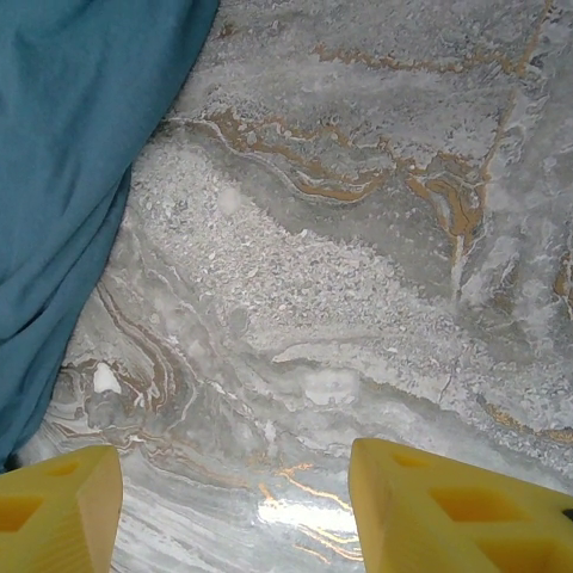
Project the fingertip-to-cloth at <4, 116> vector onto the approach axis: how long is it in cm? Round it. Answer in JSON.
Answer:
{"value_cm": 20}
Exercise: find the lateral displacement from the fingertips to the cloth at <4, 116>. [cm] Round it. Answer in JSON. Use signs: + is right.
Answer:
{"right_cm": -12}
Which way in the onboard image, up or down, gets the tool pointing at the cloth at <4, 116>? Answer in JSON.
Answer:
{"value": "up"}
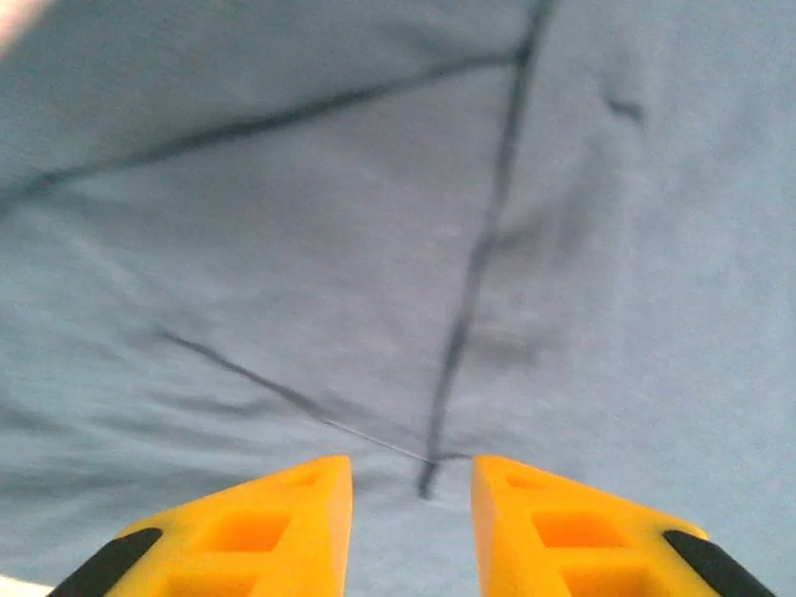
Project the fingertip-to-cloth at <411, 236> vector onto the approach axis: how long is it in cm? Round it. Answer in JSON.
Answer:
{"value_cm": 7}
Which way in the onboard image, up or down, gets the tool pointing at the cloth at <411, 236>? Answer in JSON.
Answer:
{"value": "up"}
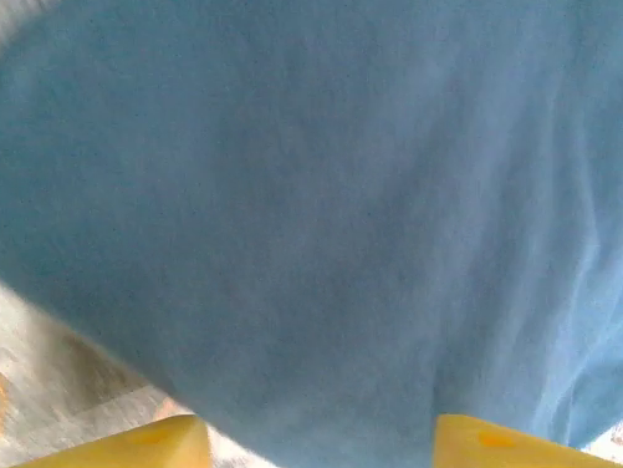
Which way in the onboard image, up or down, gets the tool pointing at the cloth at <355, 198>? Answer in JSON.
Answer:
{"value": "up"}
